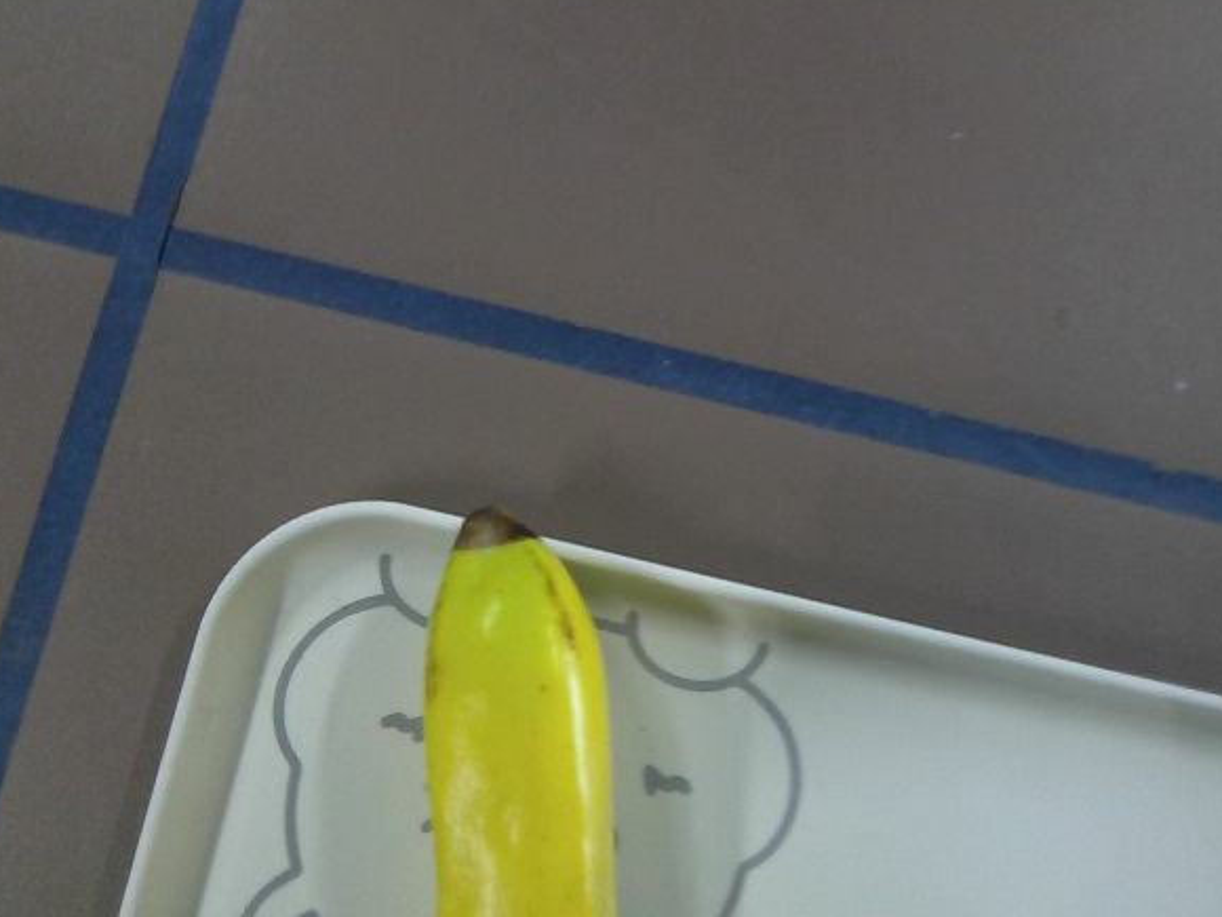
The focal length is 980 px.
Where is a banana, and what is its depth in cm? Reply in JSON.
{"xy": [517, 690], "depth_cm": 17.6}
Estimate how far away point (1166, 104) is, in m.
0.230
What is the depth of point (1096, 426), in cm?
22.2
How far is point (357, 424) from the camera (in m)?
0.217
